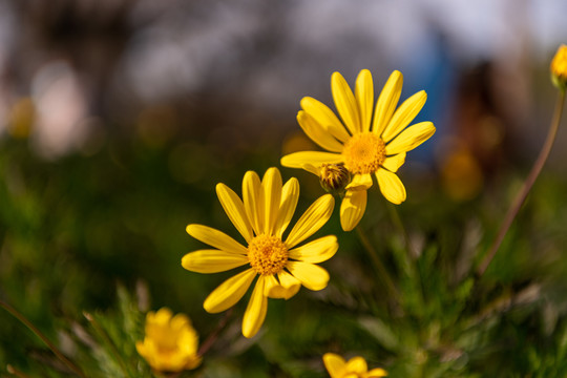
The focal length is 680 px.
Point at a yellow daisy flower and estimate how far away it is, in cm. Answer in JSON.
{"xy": [264, 246], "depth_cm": 20.9}
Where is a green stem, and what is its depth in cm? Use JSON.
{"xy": [525, 187], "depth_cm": 23.1}
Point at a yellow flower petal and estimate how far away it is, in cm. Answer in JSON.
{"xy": [271, 198], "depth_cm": 20.9}
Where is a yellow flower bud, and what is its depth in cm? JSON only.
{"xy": [169, 342], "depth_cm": 23.6}
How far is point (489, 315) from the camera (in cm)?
23.4
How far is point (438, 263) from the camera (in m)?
0.25
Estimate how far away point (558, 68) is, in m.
0.23
